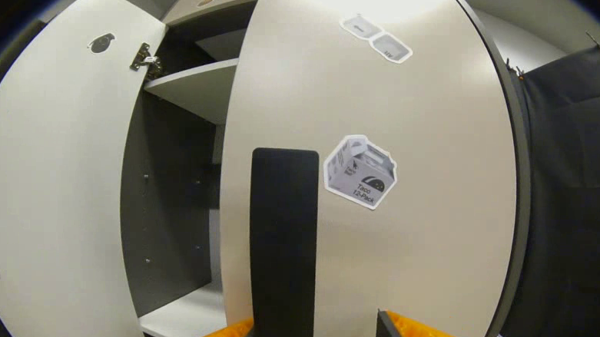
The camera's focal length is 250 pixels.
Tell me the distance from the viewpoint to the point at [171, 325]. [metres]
0.271

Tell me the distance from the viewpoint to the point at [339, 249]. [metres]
0.150

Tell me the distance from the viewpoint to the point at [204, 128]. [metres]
0.525

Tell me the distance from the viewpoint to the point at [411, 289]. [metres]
0.143

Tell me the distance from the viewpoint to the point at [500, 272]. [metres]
0.139

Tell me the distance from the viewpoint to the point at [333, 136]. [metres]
0.162

